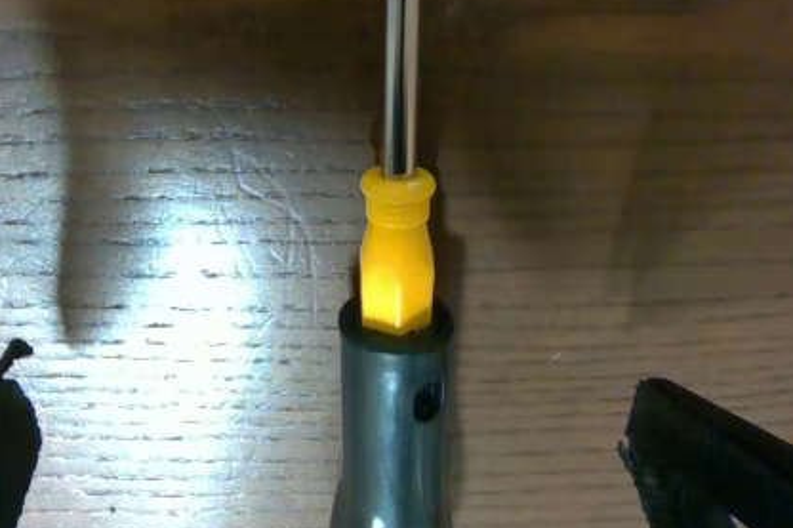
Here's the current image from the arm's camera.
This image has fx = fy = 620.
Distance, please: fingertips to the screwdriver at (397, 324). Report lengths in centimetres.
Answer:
2.1
